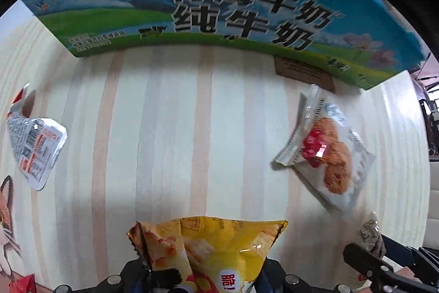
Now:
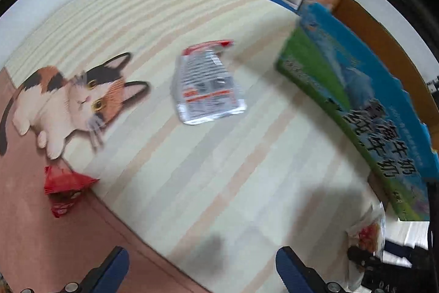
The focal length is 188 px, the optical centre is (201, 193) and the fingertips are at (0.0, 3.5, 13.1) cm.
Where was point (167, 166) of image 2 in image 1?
[49, 237]
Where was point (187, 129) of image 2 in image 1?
[43, 194]
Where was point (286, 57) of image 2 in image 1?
[69, 43]
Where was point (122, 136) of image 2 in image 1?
[21, 232]
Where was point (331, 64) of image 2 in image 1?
[94, 6]
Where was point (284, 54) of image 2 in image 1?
[65, 43]
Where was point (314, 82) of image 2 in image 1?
[111, 33]
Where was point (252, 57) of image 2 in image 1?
[57, 73]
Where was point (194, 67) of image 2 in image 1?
[13, 141]
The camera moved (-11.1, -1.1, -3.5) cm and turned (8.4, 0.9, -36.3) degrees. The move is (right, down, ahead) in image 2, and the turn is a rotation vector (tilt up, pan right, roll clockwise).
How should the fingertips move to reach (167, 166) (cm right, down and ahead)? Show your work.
In image 1: (49, 237)
Lens distortion: too large to triangulate
Estimated depth ≈ 15.8 cm
Right of the camera = (x − centre x) × depth / focal length = (167 − 201) × 15.8 / 188 = -2.9 cm
Down from the camera = (y − centre y) × depth / focal length = (166 − 193) × 15.8 / 188 = -2.3 cm
Offset = (right, down, depth) − fingertips = (-2.9, -2.3, 15.8) − (0.0, 3.5, 13.1) = (-2.9, -5.8, 2.7) cm
Between the fingers? no
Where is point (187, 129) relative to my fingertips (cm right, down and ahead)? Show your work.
In image 1: (43, 194)
Lens distortion: too large to triangulate
Estimated depth ≈ 16.1 cm
Right of the camera ≈ -1.3 cm
Down from the camera ≈ -5.7 cm
Offset = (right, down, depth) − fingertips = (-1.3, -5.7, 16.1) − (0.0, 3.5, 13.1) = (-1.3, -9.2, 3.0) cm
Between the fingers? no
